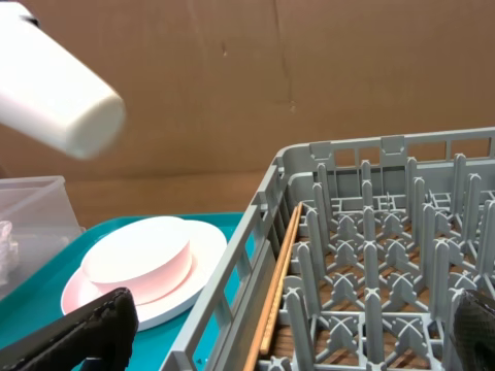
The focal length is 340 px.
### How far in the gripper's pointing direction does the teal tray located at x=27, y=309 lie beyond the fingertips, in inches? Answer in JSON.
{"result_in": 8.5}

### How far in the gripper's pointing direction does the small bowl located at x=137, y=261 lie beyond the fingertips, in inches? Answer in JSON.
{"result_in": 8.3}

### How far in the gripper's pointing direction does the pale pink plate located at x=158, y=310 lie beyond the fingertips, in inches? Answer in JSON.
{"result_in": 6.9}

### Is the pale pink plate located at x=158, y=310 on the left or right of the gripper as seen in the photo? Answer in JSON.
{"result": "left"}

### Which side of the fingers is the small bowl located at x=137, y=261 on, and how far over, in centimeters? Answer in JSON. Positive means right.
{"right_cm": -16.5}

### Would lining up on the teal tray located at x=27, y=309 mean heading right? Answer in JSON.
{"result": false}

